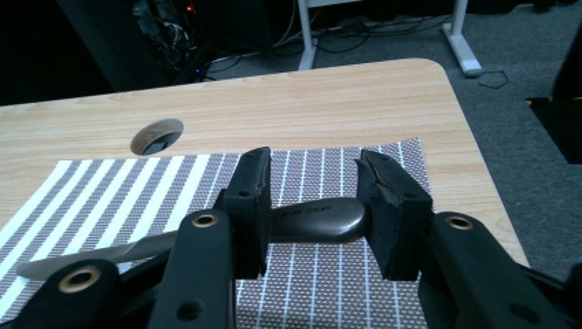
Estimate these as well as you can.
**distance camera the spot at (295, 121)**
~24.5 centimeters

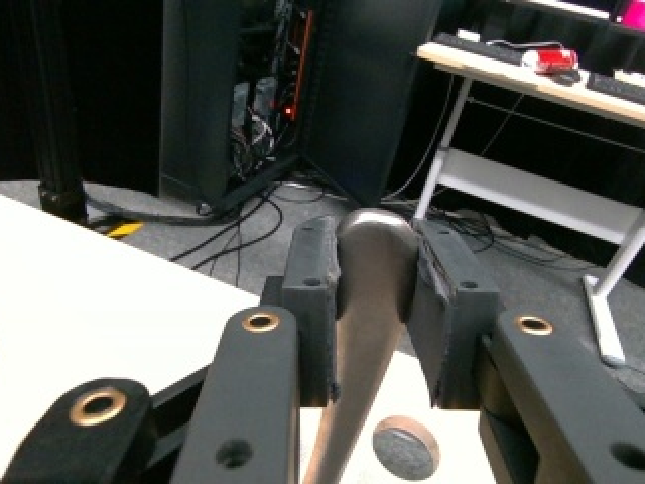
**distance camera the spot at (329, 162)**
~182.5 centimeters

